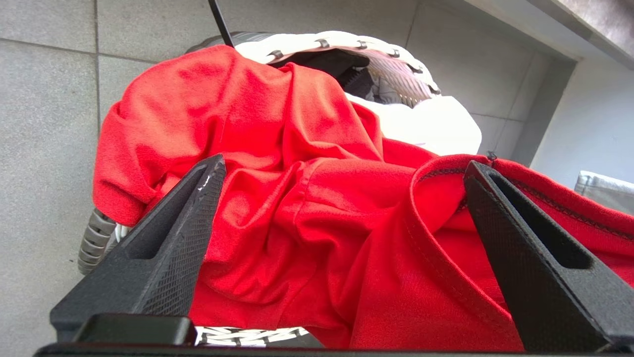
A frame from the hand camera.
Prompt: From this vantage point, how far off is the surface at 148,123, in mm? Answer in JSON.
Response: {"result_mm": 175}

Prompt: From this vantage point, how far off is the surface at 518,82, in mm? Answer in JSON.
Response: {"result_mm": 1104}

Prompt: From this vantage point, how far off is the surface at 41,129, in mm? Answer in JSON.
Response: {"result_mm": 462}

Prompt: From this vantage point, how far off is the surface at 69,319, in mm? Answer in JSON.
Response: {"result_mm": 60}

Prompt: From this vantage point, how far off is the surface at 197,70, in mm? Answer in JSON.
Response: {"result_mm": 197}

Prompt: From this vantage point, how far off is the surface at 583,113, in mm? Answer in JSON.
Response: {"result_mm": 1099}

